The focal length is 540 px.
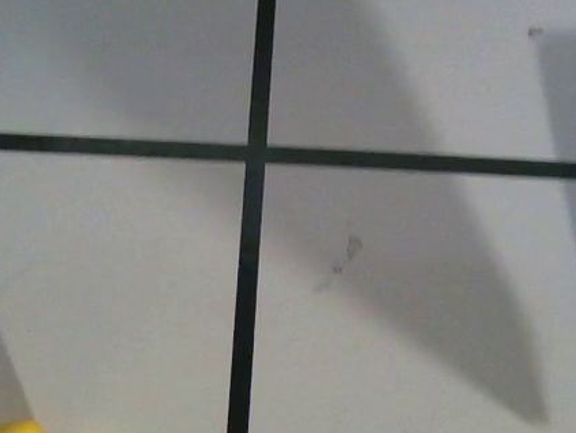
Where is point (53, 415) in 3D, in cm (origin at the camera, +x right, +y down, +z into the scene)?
(-4.3, 3.6, 9.7)

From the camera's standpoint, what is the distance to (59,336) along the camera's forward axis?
3.98 inches

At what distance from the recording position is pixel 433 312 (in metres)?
0.101

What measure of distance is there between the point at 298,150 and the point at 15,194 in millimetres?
57

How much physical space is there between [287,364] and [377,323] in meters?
0.019

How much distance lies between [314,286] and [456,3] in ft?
0.228

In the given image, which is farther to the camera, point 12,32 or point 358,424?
point 12,32

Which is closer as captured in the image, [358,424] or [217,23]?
[358,424]

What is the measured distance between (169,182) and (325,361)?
0.047m

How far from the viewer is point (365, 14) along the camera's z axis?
119 millimetres

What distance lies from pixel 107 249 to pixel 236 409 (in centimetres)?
4.0

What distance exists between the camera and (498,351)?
0.099 metres

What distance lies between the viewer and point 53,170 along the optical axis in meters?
0.110

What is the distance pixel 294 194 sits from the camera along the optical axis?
10.8 centimetres

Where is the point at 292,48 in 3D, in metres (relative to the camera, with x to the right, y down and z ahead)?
(0.001, -0.035, 0.117)

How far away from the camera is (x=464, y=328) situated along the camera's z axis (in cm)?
10.1

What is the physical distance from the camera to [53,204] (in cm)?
10.8

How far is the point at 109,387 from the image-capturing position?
0.099 metres

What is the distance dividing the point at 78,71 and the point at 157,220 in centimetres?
3.7

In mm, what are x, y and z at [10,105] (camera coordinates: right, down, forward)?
(-57, -23, 114)
